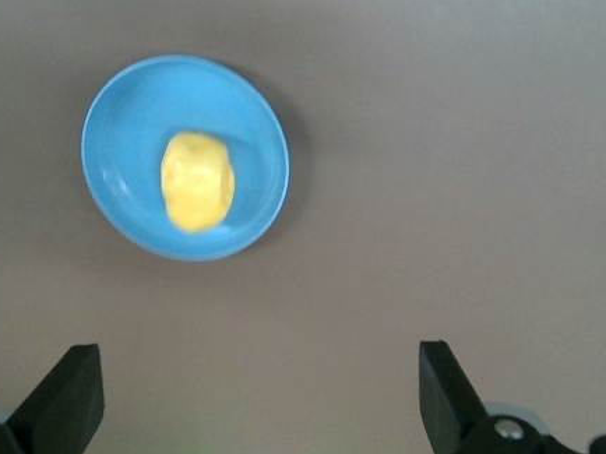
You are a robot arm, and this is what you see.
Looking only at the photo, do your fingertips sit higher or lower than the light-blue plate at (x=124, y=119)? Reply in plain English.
In the photo, the fingertips appear lower than the light-blue plate at (x=124, y=119).

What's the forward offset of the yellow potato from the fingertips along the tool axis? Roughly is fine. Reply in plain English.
Close to 311 mm.

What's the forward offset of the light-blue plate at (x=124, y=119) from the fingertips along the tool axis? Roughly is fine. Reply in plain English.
Close to 357 mm.

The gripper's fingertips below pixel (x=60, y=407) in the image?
No.

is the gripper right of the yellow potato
Yes

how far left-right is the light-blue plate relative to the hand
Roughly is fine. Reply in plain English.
148 mm left.

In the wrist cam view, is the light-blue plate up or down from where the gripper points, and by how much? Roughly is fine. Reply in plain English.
53 mm up in the tool frame.

